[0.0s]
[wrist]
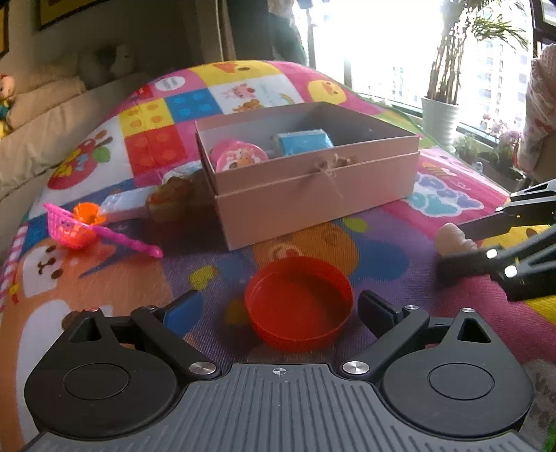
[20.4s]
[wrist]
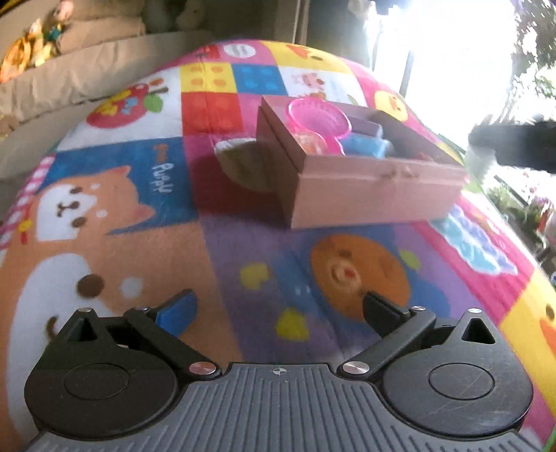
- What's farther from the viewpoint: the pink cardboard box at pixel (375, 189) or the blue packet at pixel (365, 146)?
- the blue packet
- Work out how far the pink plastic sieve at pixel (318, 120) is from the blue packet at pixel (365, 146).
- 3.0 inches
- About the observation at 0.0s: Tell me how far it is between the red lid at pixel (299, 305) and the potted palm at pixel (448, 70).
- 75.3 inches
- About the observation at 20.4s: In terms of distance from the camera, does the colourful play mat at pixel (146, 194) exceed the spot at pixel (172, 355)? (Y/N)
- Y
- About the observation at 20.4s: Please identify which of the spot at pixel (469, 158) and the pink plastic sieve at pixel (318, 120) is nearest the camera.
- the pink plastic sieve at pixel (318, 120)
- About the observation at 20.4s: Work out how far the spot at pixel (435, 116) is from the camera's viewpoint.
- 84.0 inches
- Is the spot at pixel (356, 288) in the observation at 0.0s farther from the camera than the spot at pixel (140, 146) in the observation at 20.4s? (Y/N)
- N
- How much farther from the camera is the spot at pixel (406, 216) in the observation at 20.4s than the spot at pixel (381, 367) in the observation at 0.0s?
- 7.1 inches
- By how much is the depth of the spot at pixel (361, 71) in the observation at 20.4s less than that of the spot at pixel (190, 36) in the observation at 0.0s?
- 10.5 inches
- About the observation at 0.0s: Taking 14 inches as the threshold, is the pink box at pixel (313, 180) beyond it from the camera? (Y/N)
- N
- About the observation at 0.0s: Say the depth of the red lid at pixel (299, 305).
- 6.0 inches
